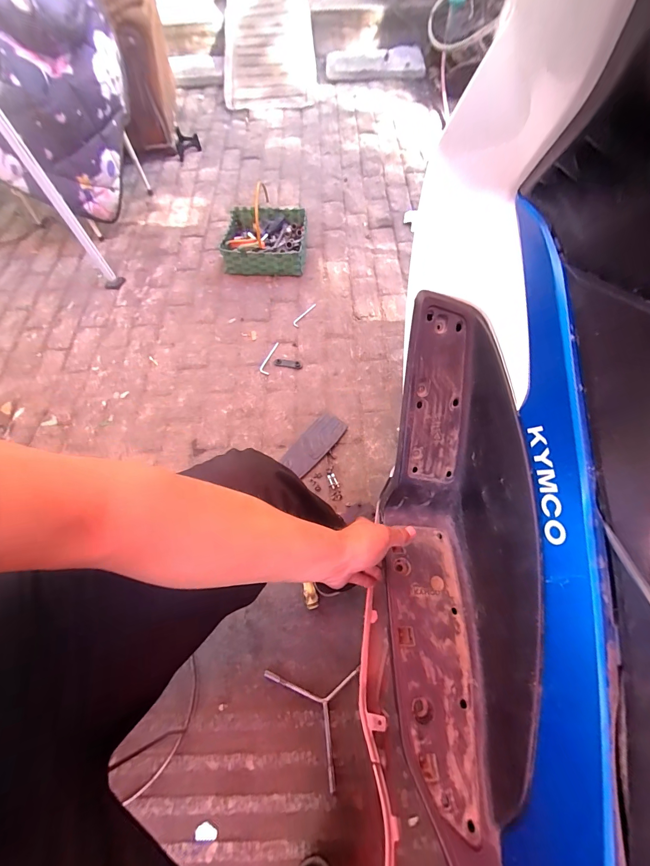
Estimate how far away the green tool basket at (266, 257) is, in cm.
130.8
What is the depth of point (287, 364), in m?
1.098
